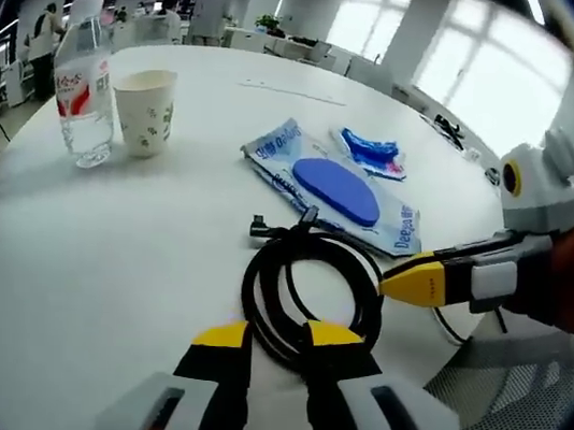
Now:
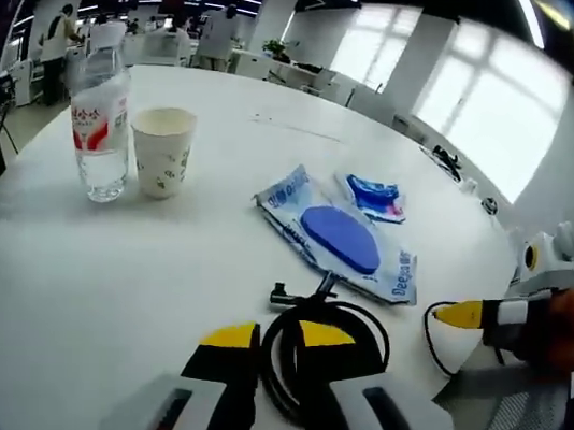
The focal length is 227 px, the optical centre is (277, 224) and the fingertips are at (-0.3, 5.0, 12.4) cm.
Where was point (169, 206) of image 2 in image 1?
[155, 164]
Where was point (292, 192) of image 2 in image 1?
[283, 145]
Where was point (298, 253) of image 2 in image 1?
[289, 202]
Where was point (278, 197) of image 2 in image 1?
[267, 148]
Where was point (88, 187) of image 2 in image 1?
[75, 154]
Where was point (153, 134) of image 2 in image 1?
[132, 90]
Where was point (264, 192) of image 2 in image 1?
[251, 143]
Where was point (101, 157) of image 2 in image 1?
[85, 121]
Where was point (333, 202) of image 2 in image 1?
[328, 155]
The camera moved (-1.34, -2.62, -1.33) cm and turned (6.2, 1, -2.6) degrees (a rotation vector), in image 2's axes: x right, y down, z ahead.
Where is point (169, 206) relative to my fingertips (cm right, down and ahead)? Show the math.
Same point in image 1: (155, 164)
Lens distortion: too large to triangulate
Depth by eye ≈ 22.0 cm
Right of the camera ≈ -11.4 cm
Down from the camera ≈ -1.8 cm
Offset = (right, down, depth) − fingertips = (-11.4, -1.8, 22.0) − (-0.3, 5.0, 12.4) = (-11.1, -6.8, 9.6) cm
Would the fingertips close on that exact spot? no
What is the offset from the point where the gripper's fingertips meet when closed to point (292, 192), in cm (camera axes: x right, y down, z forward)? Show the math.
Same point in image 1: (283, 145)
Lens distortion: too large to triangulate
Depth by eye ≈ 28.1 cm
Right of the camera = (x − centre x) × depth / focal length = (292 − 277) × 28.1 / 227 = 1.9 cm
Down from the camera = (y − centre y) × depth / focal length = (192 − 224) × 28.1 / 227 = -4.0 cm
Offset = (right, down, depth) − fingertips = (1.9, -4.0, 28.1) − (-0.3, 5.0, 12.4) = (2.2, -9.0, 15.7) cm
Would the fingertips close on that exact spot? no
